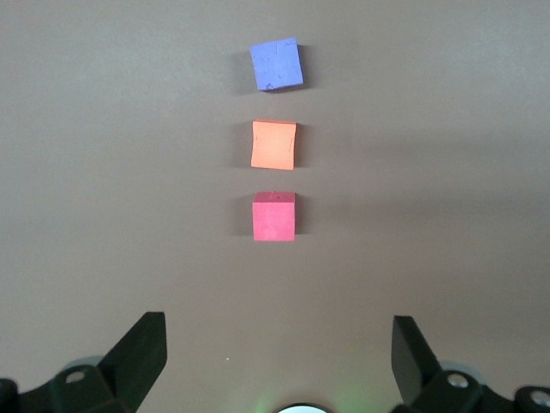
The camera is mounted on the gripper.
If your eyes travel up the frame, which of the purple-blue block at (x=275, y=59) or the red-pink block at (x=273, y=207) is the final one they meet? The purple-blue block
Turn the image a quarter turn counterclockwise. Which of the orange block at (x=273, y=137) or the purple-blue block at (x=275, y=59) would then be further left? The purple-blue block
